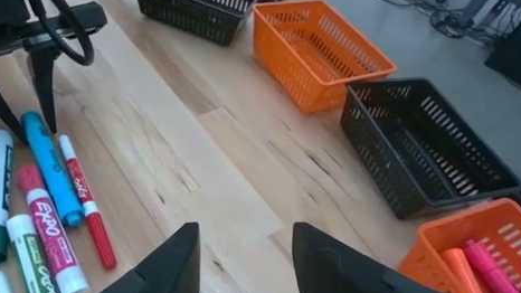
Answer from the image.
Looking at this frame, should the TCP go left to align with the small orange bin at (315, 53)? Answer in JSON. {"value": false}
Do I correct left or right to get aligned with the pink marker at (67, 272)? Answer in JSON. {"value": "left"}
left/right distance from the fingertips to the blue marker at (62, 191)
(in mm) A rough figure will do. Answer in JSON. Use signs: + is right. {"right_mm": -129}
